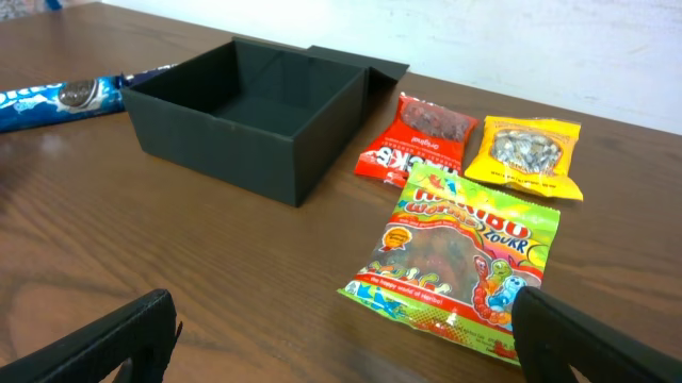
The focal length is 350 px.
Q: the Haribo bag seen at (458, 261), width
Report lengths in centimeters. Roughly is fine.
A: The real-world width of the Haribo bag seen at (458, 261) is close to 12cm.
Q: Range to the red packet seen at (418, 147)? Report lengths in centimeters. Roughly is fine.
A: In this image, the depth of the red packet seen at (418, 147) is roughly 38cm.
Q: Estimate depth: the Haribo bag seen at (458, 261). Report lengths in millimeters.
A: In camera coordinates, the Haribo bag seen at (458, 261) has a depth of 275mm.
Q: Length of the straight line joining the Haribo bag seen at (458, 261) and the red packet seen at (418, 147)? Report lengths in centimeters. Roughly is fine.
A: The red packet seen at (418, 147) lies at a distance from the Haribo bag seen at (458, 261) of about 15cm.
